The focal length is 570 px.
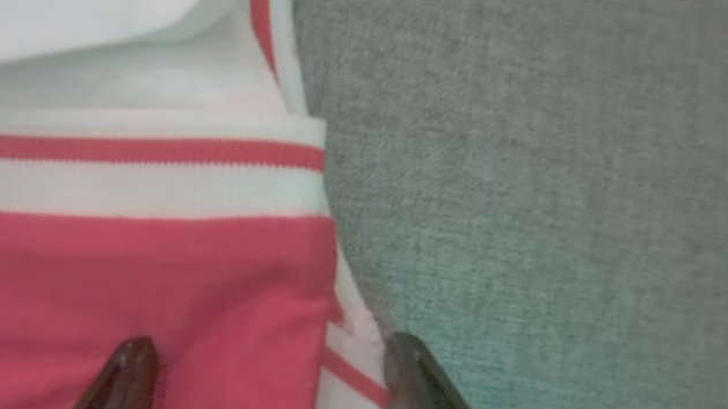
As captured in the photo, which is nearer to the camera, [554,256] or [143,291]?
[143,291]

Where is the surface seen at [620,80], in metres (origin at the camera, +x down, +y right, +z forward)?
(-0.024, 0.050, 0.130)

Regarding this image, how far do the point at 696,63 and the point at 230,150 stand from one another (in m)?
0.101

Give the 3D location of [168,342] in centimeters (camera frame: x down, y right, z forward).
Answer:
(2.3, -3.3, 9.2)

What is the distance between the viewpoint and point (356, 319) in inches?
4.06

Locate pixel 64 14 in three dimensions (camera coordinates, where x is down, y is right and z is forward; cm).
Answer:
(-2.9, -4.6, 8.6)

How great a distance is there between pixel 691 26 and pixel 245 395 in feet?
0.391

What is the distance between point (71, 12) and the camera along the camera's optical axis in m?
0.087

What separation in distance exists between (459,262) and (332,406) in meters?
0.038

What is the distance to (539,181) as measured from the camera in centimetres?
12.2

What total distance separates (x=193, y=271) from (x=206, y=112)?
26mm

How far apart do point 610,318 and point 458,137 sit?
47mm

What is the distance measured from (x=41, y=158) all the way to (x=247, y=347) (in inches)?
1.79

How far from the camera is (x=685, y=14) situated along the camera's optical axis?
13.8cm

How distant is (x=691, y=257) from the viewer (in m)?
0.128

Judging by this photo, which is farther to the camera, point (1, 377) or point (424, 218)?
point (424, 218)

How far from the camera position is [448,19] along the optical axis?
122mm

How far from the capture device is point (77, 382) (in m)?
0.088

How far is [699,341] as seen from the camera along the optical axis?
12.6 cm

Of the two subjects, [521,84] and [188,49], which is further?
[521,84]

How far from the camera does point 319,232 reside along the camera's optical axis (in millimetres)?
92
